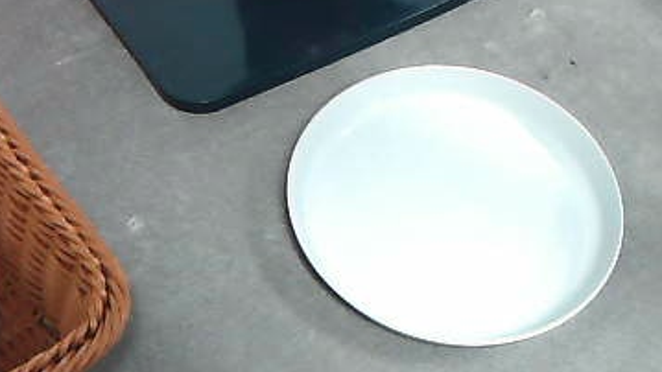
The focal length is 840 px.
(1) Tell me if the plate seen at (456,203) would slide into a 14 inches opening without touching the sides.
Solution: Yep
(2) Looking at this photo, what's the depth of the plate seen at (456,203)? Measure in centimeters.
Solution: 47.2 centimeters
